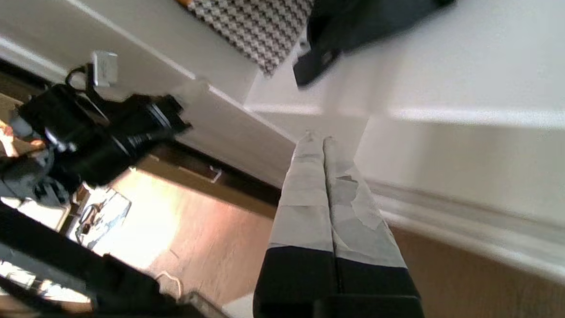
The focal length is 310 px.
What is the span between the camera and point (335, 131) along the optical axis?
937mm

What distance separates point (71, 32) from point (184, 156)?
1.303 ft

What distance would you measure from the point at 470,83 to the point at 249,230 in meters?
1.133

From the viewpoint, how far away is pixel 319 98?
55.6 centimetres

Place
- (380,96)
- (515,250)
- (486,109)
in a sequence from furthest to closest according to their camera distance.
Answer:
(515,250) > (380,96) > (486,109)

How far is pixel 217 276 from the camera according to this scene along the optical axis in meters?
1.390

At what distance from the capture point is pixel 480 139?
29.72 inches

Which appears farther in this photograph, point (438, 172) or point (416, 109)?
point (438, 172)

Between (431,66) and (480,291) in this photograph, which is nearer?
(431,66)

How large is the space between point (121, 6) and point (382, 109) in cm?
50.2

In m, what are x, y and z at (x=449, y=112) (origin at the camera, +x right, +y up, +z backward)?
(0.202, 0.057, -0.370)

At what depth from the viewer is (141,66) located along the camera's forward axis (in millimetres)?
626

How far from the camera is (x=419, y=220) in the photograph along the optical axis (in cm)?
80.3

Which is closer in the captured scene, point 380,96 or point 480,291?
point 380,96

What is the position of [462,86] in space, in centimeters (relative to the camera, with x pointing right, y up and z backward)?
(21.8, 8.9, -36.9)

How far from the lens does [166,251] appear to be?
1.811 m

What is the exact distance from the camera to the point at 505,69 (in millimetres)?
339

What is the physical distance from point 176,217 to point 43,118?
1.601m

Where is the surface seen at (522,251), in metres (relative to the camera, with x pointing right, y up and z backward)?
(0.502, -0.193, -0.626)

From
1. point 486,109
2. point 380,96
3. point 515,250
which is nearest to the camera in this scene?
point 486,109

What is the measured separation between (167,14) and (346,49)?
0.371m

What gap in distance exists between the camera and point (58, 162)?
38.3 cm

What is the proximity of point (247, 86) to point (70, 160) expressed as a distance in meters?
0.443
